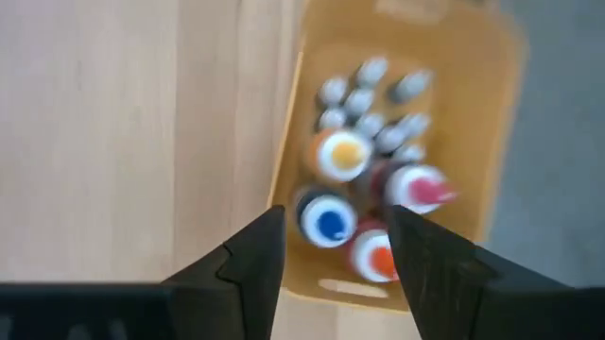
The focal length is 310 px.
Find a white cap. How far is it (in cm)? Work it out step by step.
Pixel: (371, 123)
Endpoints: (359, 118), (381, 129)
Size in the image = √((381 - 359)² + (129 - 118)²) = 25 px
Physical size ≈ 1.9 cm
Distance from the camera = focal length · physical size / size in the image = 310 · 1.9 / 25 = 23.6 cm
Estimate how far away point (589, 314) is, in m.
0.04
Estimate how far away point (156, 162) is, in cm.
24.4
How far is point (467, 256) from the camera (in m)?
0.07
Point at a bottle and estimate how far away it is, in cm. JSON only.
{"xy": [326, 216], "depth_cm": 18.3}
